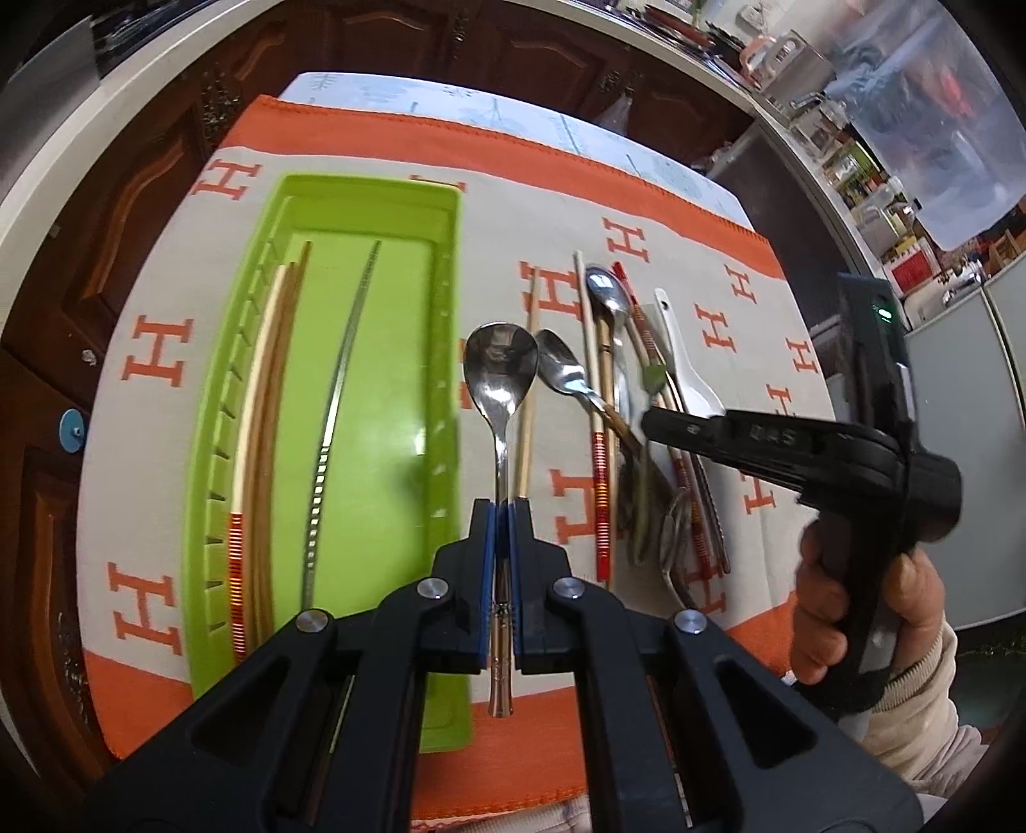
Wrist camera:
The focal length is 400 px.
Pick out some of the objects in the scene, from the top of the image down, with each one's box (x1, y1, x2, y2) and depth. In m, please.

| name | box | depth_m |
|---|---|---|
| clear plastic bag | [595, 93, 632, 136] | 0.755 |
| green plastic tray | [184, 174, 471, 752] | 0.190 |
| wooden chopstick | [573, 250, 610, 586] | 0.234 |
| wooden chopstick | [516, 268, 539, 498] | 0.229 |
| wooden chopstick | [596, 313, 618, 587] | 0.259 |

